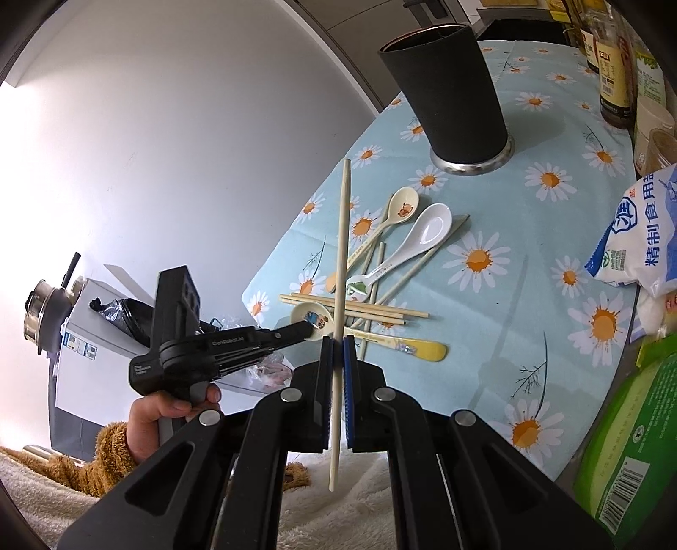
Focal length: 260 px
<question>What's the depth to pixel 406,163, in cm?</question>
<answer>About 33.0 cm.</answer>
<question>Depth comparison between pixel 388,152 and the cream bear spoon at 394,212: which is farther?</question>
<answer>That would be pixel 388,152.</answer>
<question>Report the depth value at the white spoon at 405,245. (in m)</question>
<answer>It's 0.259 m away.</answer>
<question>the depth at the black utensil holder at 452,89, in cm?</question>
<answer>The depth is 17.7 cm.</answer>
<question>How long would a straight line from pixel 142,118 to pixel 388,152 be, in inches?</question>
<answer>Around 50.2 in.</answer>
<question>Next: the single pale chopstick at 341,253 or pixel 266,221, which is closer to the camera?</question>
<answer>The single pale chopstick at 341,253.</answer>
